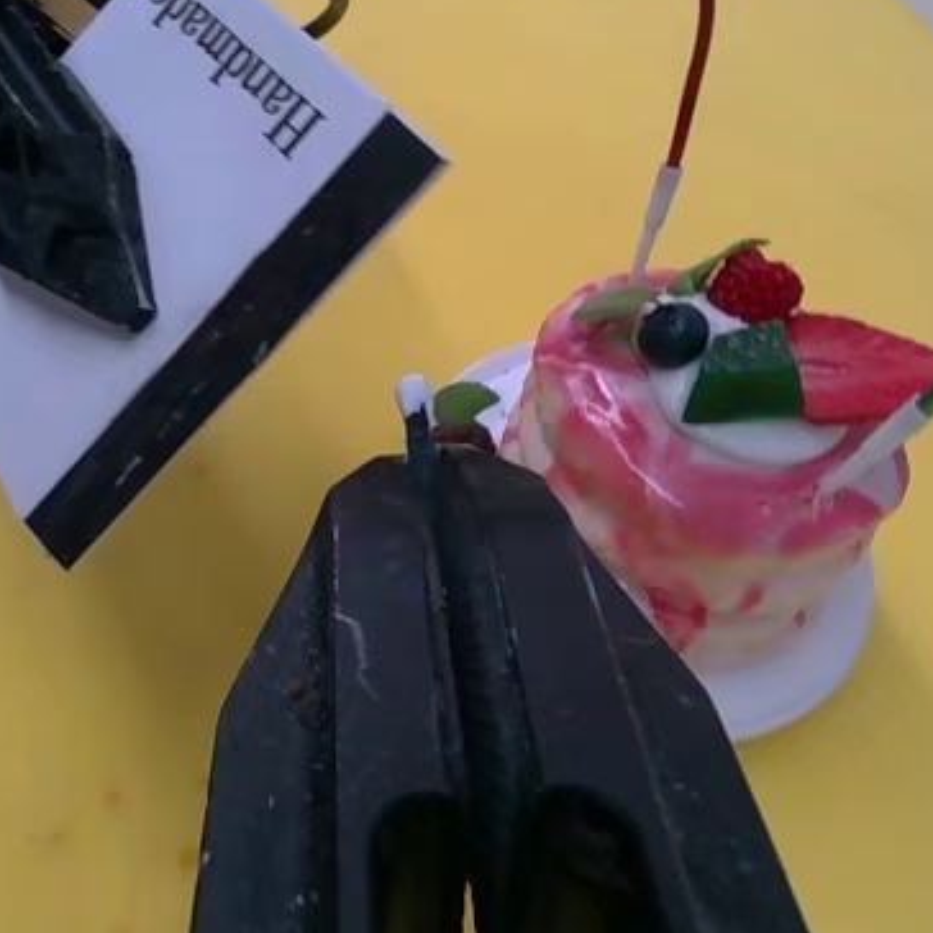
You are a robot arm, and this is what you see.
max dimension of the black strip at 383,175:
75 mm
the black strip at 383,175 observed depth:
131 mm
